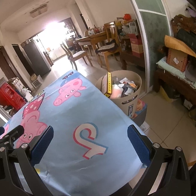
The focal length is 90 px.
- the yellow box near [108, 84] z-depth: 15.6 in
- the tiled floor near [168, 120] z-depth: 29.9 in
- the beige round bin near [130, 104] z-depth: 14.5 in
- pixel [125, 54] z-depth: 55.5 in
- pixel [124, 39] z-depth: 53.8 in
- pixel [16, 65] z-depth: 80.3 in
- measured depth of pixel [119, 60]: 82.3 in
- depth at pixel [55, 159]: 8.0 in
